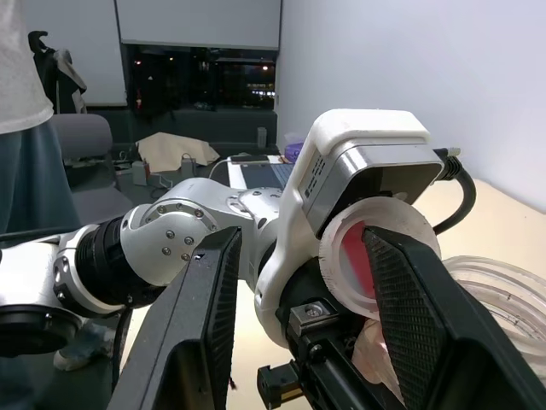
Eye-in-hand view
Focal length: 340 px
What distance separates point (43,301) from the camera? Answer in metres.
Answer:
0.235 metres
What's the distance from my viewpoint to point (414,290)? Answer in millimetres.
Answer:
71 millimetres
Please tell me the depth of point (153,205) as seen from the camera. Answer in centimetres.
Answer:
21.9 centimetres
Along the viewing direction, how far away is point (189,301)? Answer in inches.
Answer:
2.6 inches
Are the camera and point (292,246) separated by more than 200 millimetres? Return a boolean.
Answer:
false
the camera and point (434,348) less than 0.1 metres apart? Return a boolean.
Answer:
true
